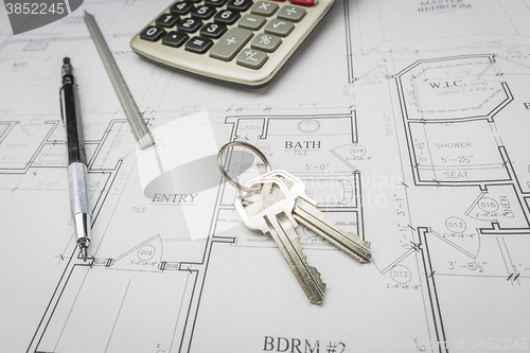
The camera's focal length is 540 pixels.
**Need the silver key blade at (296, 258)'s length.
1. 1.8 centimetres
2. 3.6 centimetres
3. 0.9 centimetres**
2.

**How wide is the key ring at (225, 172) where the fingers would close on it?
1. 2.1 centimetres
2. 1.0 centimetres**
1.

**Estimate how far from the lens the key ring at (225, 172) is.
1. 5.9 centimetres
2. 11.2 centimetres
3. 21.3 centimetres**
3.

